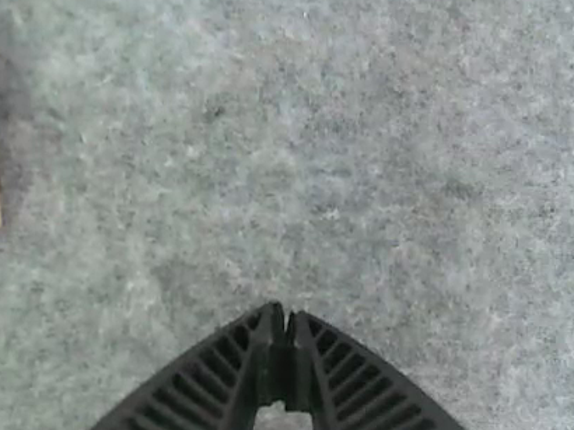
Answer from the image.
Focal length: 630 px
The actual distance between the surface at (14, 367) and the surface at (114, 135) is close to 5.3 cm.
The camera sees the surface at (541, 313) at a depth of 16.0 cm.
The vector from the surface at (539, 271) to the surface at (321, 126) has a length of 6.9 cm.
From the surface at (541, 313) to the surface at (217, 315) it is 8.3 cm.
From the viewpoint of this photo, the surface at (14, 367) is 13.5 cm away.
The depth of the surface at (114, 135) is 14.6 cm.
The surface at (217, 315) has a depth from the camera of 14.4 cm.
